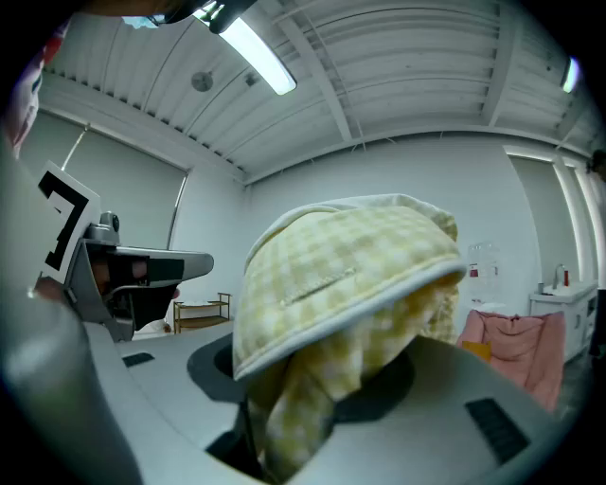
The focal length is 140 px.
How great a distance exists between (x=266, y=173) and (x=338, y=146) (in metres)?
1.185

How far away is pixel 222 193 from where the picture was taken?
2.047 m

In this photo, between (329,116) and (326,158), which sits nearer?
(329,116)

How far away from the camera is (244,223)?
2340 millimetres

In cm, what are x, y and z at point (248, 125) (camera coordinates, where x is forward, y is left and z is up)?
(143.7, 68.3, 146.7)

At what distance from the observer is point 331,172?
1.716 meters

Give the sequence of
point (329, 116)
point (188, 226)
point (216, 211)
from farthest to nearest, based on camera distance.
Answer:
point (216, 211), point (188, 226), point (329, 116)

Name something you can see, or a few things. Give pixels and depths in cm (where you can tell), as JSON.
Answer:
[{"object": "yellow checked cloth", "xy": [345, 275]}, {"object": "wooden shelf", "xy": [198, 312], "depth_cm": 147.8}, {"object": "pink armchair", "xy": [515, 346]}]

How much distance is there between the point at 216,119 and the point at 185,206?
119.0 centimetres

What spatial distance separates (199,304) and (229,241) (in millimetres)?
1075

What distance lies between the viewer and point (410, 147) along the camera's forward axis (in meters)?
1.255

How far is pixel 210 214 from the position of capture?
1.877 m

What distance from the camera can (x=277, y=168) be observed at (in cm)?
202.3

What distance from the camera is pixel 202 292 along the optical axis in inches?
64.68

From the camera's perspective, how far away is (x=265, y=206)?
2.173 meters

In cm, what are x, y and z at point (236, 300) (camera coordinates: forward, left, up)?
(205.2, 105.5, -92.5)

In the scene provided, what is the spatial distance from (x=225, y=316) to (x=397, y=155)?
9.795 feet

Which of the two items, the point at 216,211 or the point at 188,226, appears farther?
the point at 216,211
